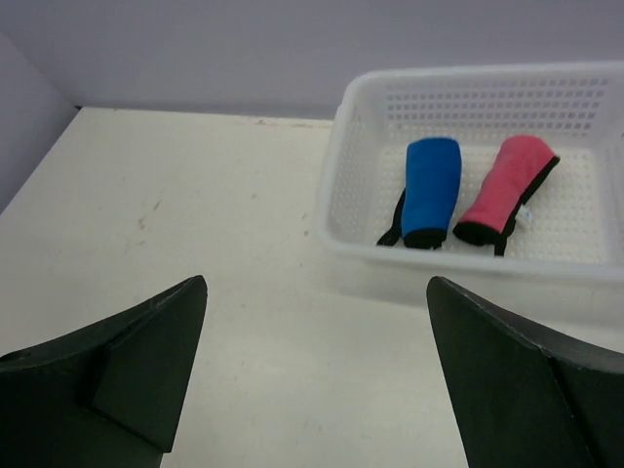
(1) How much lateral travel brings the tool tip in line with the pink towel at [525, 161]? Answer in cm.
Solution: Right by 23.8 cm.
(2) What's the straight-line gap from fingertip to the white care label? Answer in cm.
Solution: About 38.7 cm.
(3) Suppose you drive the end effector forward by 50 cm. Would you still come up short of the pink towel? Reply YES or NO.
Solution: NO.
